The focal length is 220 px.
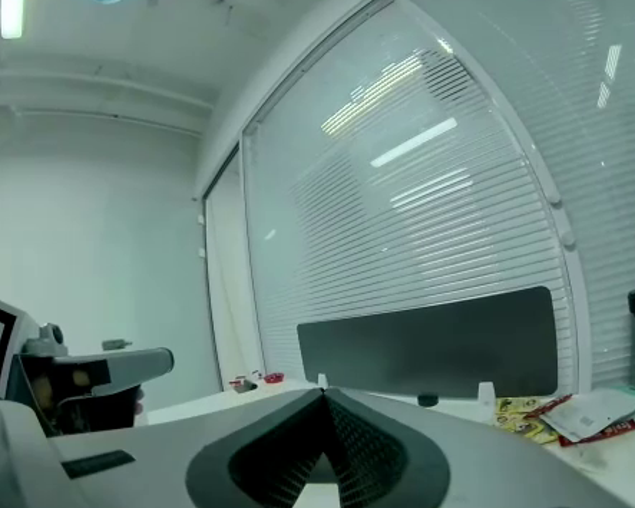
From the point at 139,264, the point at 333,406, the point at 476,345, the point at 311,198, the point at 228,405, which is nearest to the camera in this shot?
the point at 333,406

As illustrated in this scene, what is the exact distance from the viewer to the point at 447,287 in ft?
1.582

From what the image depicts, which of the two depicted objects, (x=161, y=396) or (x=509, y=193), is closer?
(x=509, y=193)

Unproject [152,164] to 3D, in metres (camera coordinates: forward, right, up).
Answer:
(1.858, -1.658, 0.941)

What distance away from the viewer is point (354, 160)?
74.4cm

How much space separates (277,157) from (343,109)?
448 millimetres

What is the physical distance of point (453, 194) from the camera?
49.4 cm

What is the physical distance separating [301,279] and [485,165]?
2.389 ft

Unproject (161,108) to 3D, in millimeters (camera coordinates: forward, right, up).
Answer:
(1949, -1752, 1678)

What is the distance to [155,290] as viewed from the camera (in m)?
1.529

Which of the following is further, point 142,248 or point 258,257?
point 142,248

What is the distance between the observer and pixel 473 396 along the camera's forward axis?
1.196 ft

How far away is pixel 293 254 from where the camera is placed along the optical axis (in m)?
0.933

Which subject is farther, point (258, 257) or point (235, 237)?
point (235, 237)

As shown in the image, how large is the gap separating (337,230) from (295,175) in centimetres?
38.6

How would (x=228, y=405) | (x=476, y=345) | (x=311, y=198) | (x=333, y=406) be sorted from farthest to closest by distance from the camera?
(x=311, y=198) > (x=228, y=405) > (x=476, y=345) > (x=333, y=406)

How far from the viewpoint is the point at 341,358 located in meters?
0.654

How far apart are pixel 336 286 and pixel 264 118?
1.213m

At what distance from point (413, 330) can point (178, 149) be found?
9.049 feet

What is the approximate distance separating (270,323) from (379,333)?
24.50 inches

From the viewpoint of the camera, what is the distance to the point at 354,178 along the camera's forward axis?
0.735 metres

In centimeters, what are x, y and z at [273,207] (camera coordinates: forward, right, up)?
(109.0, -22.5, 23.8)

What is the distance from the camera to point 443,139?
0.519 m
